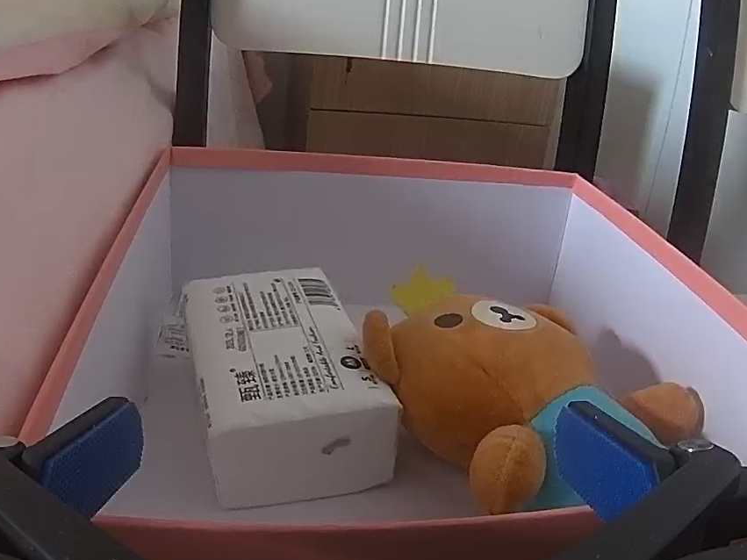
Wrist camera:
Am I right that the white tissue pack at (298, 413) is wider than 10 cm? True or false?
False
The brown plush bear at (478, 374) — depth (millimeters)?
282 mm
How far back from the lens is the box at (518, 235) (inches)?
18.3 in
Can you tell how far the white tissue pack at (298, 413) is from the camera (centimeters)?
26.9 cm
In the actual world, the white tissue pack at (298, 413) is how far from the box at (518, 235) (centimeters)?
25.6 cm
